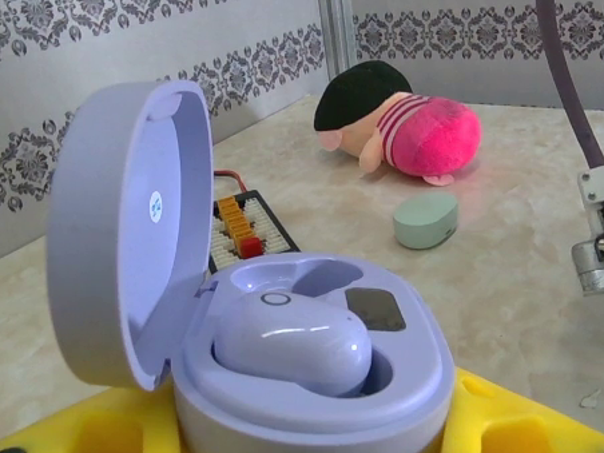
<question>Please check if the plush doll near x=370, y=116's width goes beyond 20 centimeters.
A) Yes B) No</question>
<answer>B</answer>
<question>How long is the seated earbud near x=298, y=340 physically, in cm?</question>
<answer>2.1 centimeters</answer>
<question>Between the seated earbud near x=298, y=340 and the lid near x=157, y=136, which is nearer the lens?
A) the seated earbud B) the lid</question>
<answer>A</answer>
